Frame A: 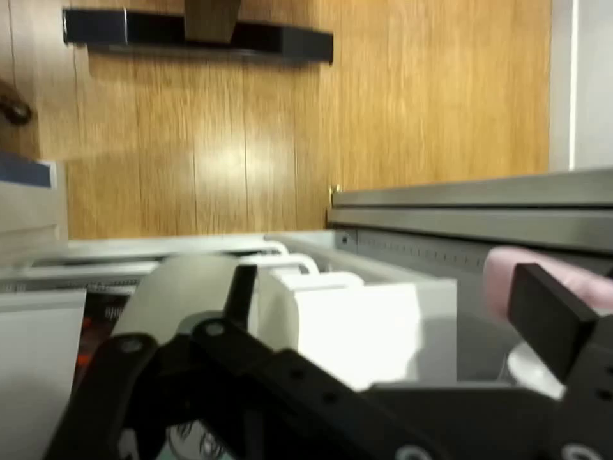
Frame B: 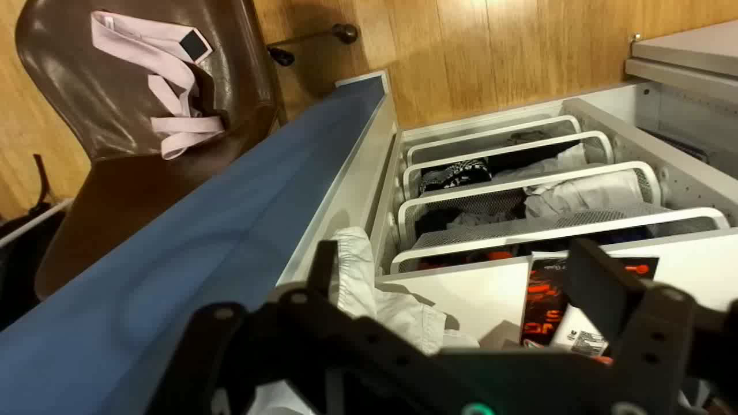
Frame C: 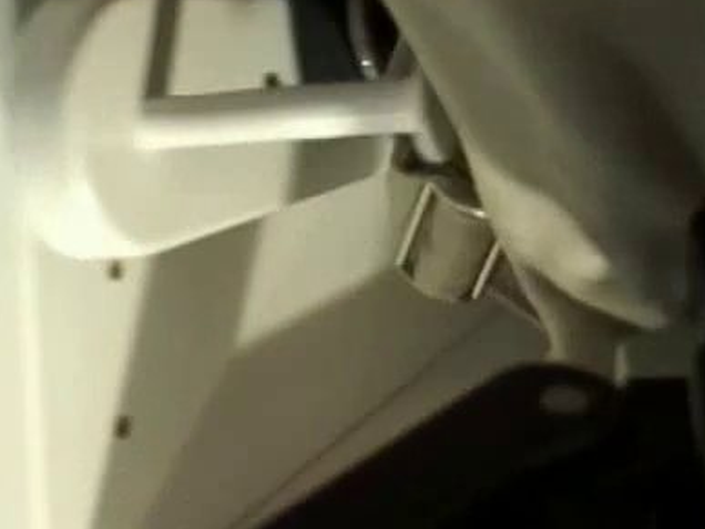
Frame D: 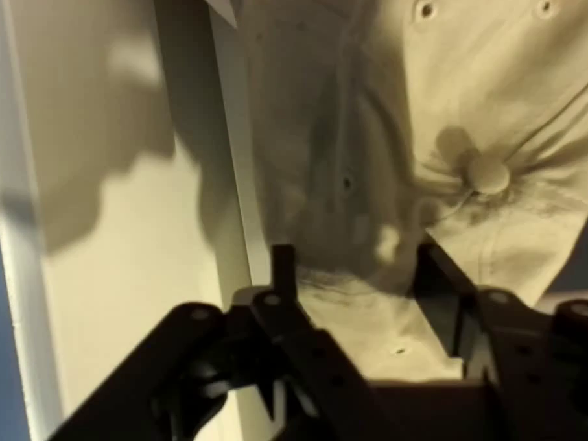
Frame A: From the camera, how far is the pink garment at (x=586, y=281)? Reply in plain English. Judging by eye, the pink garment at (x=586, y=281) is 26.8 centimetres from the camera.
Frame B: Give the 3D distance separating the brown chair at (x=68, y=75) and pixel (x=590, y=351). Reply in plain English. In the real scene, the brown chair at (x=68, y=75) and pixel (x=590, y=351) are separated by 122.2 centimetres, point to point.
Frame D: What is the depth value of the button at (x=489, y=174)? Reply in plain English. The distance between the lens and the button at (x=489, y=174) is 16.7 centimetres.
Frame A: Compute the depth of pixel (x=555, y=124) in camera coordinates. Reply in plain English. The estimated depth of pixel (x=555, y=124) from the camera is 148.0 centimetres.
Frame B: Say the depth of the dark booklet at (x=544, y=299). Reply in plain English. The dark booklet at (x=544, y=299) is at a depth of 52.7 centimetres.
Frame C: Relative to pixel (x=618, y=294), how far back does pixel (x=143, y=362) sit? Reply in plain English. The front-to-back separation from pixel (x=618, y=294) back to pixel (x=143, y=362) is 12.4 centimetres.
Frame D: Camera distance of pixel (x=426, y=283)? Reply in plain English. Looking through the camera, pixel (x=426, y=283) is about 15.9 centimetres away.
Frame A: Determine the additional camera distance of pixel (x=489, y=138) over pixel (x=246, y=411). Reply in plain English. Subtracting the depth of pixel (x=246, y=411) from that of pixel (x=489, y=138) gives 133.4 centimetres.
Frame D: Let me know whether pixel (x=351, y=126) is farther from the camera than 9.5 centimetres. yes
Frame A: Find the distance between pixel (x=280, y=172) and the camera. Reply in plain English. Seen from the camera, pixel (x=280, y=172) lies at a depth of 124.9 centimetres.
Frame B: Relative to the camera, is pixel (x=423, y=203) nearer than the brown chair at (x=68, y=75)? yes
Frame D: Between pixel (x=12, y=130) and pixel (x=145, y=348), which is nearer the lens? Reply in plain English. Between pixel (x=145, y=348) and pixel (x=12, y=130), the lens is nearest to pixel (x=145, y=348).
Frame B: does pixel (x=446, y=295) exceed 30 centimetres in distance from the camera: yes
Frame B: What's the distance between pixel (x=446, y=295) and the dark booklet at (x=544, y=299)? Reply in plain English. Taking depth into account, pixel (x=446, y=295) and the dark booklet at (x=544, y=299) are 12.0 centimetres apart.
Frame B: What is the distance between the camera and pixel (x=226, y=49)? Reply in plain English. The camera depth at pixel (x=226, y=49) is 100.2 centimetres.
